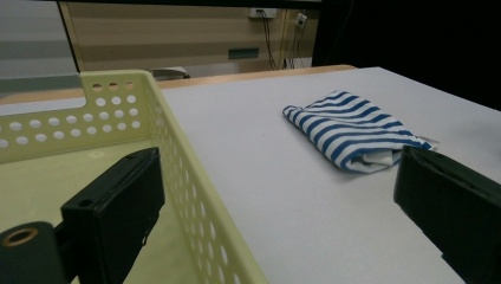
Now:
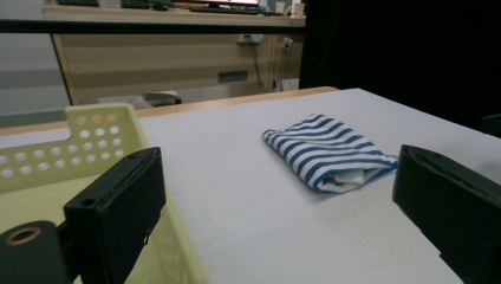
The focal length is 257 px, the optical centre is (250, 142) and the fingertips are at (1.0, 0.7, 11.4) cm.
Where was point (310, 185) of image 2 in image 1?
[337, 163]
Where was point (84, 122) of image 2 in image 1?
[100, 89]
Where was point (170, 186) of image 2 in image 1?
[193, 159]
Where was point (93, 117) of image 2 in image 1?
[110, 85]
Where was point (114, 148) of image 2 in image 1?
[130, 118]
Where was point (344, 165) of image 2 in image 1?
[374, 144]
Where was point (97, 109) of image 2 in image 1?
[113, 76]
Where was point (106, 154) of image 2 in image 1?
[123, 124]
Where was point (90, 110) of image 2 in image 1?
[106, 77]
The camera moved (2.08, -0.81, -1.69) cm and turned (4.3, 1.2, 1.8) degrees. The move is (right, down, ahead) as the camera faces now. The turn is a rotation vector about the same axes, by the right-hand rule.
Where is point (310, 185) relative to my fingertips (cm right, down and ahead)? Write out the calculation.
Match in image 1: (337, 163)
Lens distortion: small
With the camera's turn undone = (337, 163) rotated by (-4.3, -1.2, -1.8) degrees = (333, 180)
Parallax in x = 333 - 310 = 23 px
Pixels from centre = 333 - 250 = 83 px
Depth = (focal length · move right - pixels from centre · move ahead) / parallax = (257 · 2.08 - 83 · (-1.69)) / 23 = (534.56 - (-140.27)) / 23 = 674.83 / 23 = 29.3 cm
Right of the camera = (x - centre x) · depth / focal length = (310 - 250) · 29.3 / 257 = 6.8 cm
Down from the camera = (y - centre y) · depth / focal length = (185 - 142) · 29.3 / 257 = 4.9 cm
Offset = (right, down, depth) - fingertips = (6.8, 4.9, 29.3) - (1.0, 0.7, 11.4) = (5.8, 4.2, 17.9) cm
Is that point where the fingertips would close? no
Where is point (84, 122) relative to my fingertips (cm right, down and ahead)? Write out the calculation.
Match in image 1: (100, 89)
Lens distortion: small
With the camera's turn undone = (100, 89) rotated by (-4.3, -1.2, -1.8) degrees = (93, 113)
Parallax in x = 93 - 84 = 9 px, too small to triangulate
Depth ≈ 28.1 cm
Right of the camera ≈ -18.4 cm
Down from the camera ≈ -2.2 cm
Offset = (right, down, depth) - fingertips = (-18.4, -2.2, 28.1) - (1.0, 0.7, 11.4) = (-19.4, -2.9, 16.7) cm
Is that point where the fingertips would close? no
